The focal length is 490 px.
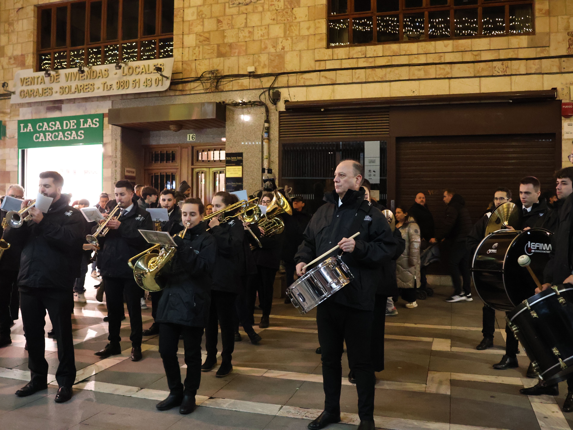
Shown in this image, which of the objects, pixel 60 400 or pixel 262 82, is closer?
pixel 60 400

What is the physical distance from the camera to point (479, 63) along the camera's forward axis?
954cm

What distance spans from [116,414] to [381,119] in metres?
7.94

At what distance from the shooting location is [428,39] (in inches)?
391

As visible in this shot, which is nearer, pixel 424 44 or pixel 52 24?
pixel 424 44

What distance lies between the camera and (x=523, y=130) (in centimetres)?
943

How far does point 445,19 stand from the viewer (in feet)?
32.7

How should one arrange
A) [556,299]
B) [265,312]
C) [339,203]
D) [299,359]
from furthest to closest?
1. [265,312]
2. [299,359]
3. [339,203]
4. [556,299]

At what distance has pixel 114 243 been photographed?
549 cm

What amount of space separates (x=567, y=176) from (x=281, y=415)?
3.15 m

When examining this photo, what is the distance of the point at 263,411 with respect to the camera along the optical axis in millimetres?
3998

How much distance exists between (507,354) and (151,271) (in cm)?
363

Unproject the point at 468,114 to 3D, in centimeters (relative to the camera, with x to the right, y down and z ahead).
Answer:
(357, -198, 968)

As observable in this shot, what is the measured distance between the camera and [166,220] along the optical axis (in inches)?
246

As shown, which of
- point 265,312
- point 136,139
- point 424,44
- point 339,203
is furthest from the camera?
point 136,139

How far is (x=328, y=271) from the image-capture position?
11.2 ft

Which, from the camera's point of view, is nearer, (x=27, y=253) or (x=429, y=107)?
(x=27, y=253)

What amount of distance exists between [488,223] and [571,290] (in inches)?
90.8

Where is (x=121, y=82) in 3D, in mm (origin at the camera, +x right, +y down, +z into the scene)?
(-3895, -3120, 11677)

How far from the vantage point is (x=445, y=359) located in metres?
5.37

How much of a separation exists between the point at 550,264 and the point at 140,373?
383 centimetres

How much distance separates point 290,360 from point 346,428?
1.80 metres

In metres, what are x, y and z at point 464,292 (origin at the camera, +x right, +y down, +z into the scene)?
(3.15, 1.37, 8.72)
